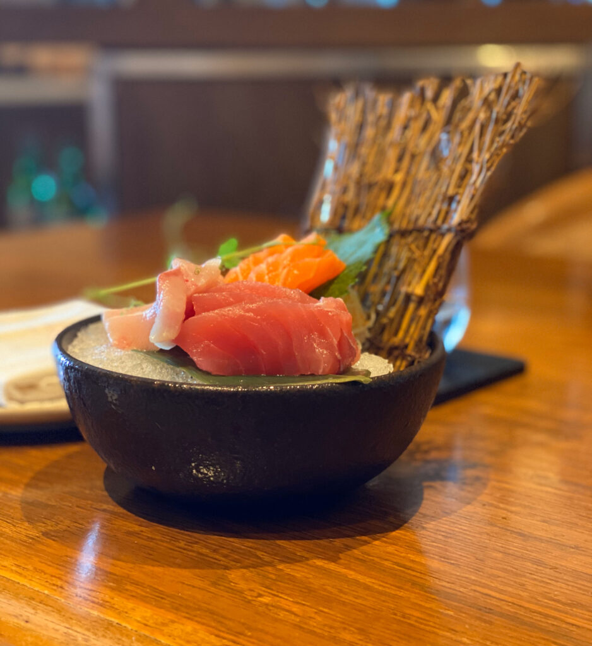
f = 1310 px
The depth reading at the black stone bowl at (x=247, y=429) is fifty centimetres.
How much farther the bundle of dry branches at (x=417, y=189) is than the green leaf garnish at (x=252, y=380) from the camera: fifteen centimetres.
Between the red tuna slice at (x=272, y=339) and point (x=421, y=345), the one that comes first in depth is the red tuna slice at (x=272, y=339).
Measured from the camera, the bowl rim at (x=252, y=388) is forty-nine centimetres away.
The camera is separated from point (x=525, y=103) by sixty centimetres.
